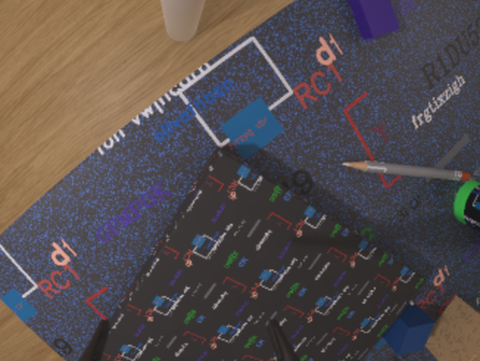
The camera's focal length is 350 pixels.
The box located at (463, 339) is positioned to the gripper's right.
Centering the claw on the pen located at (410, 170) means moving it 18.1 cm right and 3.2 cm up.
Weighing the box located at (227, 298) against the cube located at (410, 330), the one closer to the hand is the box.
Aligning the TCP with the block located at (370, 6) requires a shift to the right.
